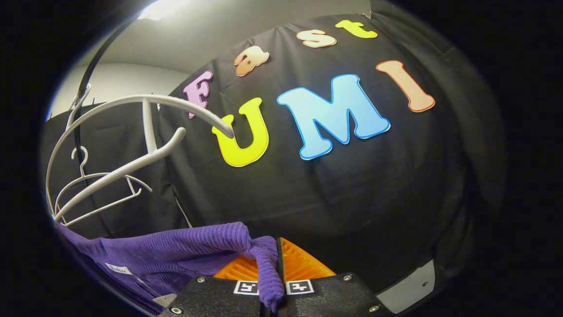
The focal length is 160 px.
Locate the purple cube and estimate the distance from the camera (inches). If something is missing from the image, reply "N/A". N/A
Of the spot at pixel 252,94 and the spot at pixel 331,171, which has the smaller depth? spot at pixel 331,171
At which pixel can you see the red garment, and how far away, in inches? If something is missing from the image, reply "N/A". N/A
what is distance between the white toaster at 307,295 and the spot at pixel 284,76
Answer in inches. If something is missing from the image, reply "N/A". N/A
